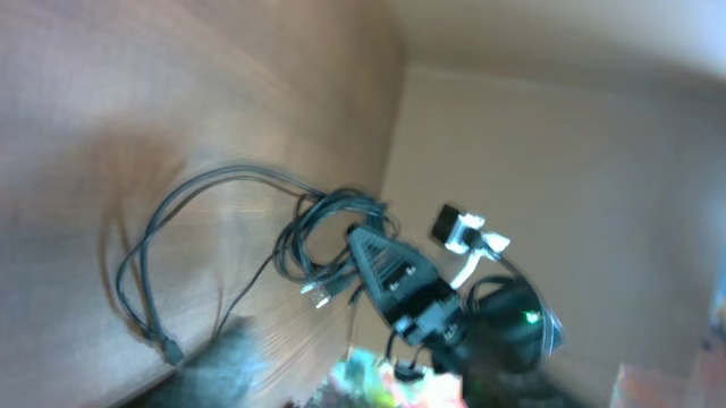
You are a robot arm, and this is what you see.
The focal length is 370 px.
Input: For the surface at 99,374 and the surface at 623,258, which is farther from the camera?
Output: the surface at 623,258
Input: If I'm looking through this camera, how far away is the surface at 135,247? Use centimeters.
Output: about 25.1 centimetres
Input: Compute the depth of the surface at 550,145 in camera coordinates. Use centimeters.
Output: about 86.8 centimetres
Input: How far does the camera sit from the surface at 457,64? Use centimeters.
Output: about 89.4 centimetres
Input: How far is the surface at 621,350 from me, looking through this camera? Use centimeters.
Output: about 81.7 centimetres
